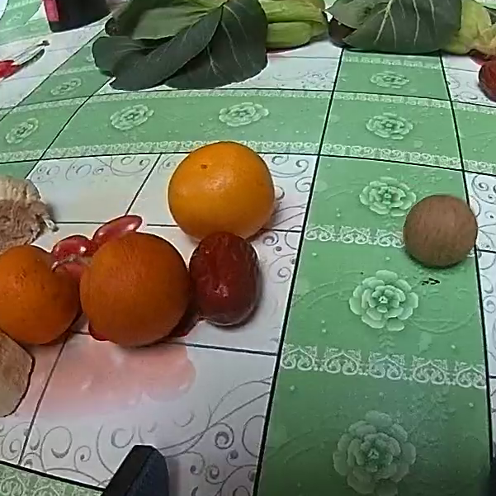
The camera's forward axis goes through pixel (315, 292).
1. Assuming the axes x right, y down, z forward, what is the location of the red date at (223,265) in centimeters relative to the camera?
[-2.7, -1.7, 13.9]
